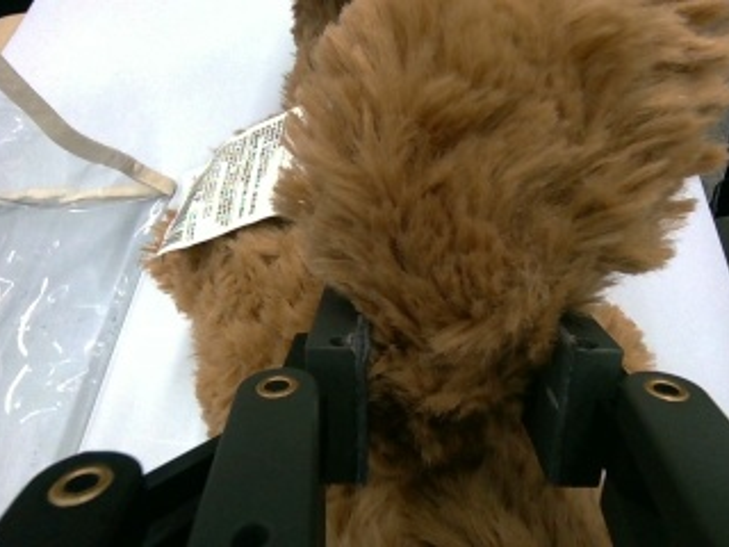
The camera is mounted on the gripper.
### How far do you reckon the point at x=187, y=76 is from the point at x=584, y=226, in inches? Tell me briefly.
About 13.7 in, straight-line.

### How far do you reckon the point at x=115, y=165 is from the point at x=126, y=206, in inches? Tell me briefly.
About 1.7 in, straight-line.

### How far do you reckon the point at x=19, y=356 is from the point at x=493, y=272, in inches? Tell me briefly.
About 11.3 in, straight-line.

### Identify whichever of the point at x=493, y=272 and the point at x=19, y=356 lies farther from the camera. Answer in a sentence.
That would be the point at x=19, y=356.

### Guess how far the point at x=126, y=206 is from the lens. [inches] Tell me briefly.
12.3 in, roughly.

### What's the depth to the point at x=584, y=226, in inches? Tell me briefly.
Depth: 3.2 in.

### Which object lies further away from the lens, the point at x=586, y=386 or the point at x=187, y=76? Tell me briefly.
Farther: the point at x=187, y=76

